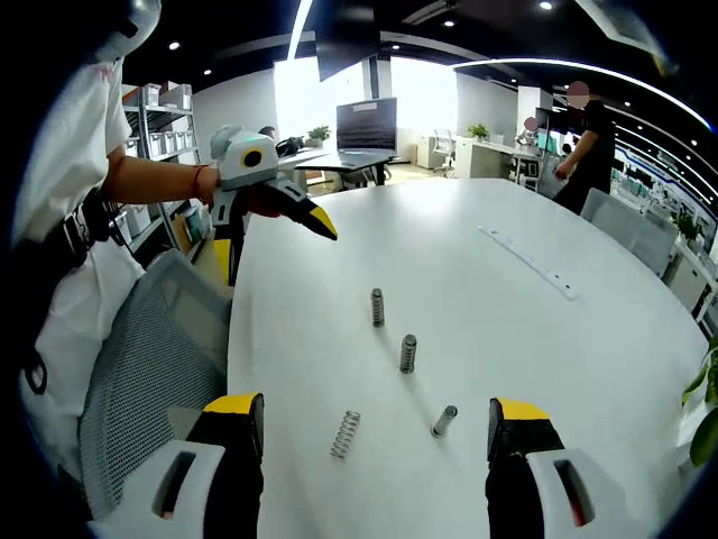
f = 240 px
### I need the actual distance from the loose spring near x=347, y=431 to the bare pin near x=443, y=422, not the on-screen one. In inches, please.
3.9

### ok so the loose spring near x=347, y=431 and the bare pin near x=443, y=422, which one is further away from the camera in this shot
loose spring

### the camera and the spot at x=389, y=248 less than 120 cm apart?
Yes

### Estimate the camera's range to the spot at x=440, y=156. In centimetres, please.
380.4

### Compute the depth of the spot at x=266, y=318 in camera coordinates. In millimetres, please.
346

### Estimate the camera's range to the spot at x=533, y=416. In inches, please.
4.0

